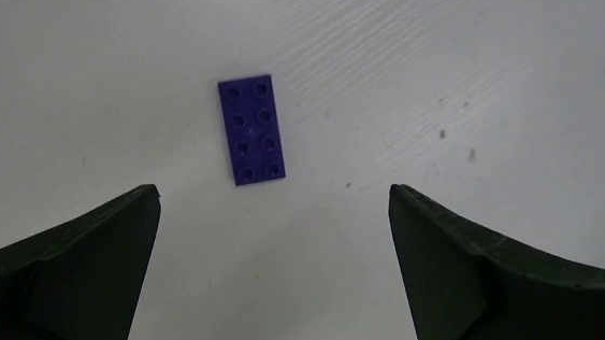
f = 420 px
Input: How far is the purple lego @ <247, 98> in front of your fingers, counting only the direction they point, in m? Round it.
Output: 0.09 meters
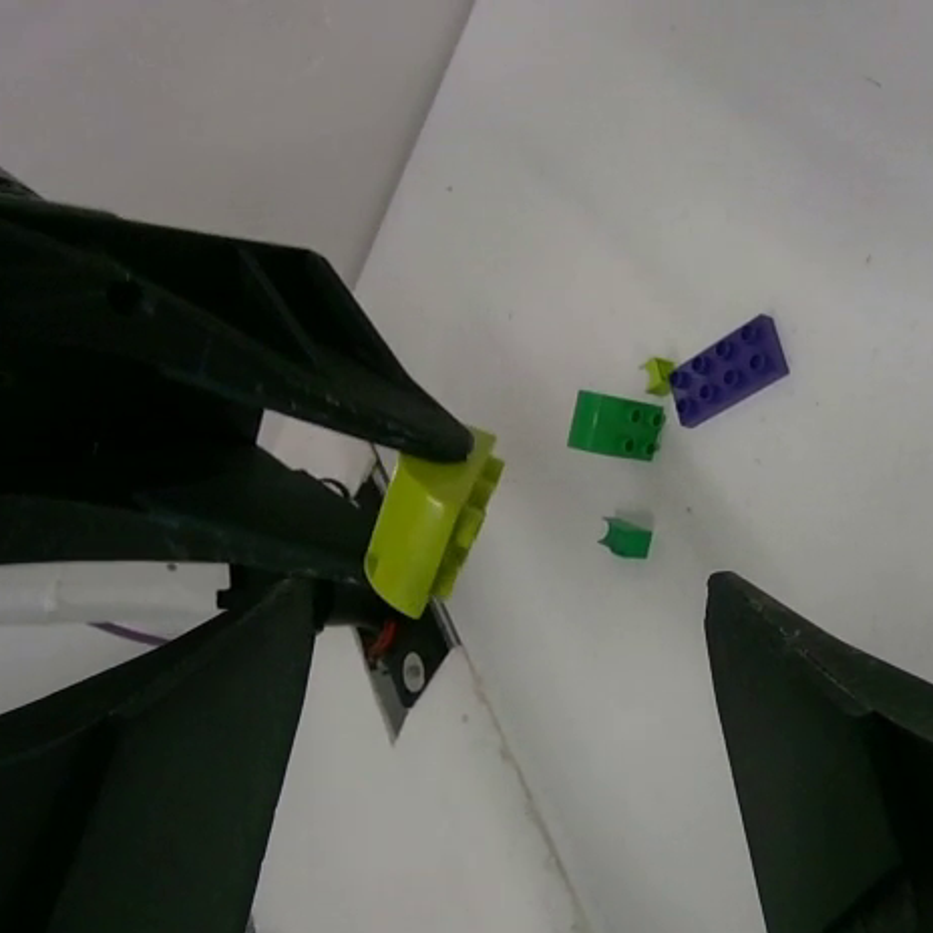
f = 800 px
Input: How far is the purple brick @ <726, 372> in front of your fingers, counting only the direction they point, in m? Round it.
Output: 0.21 meters
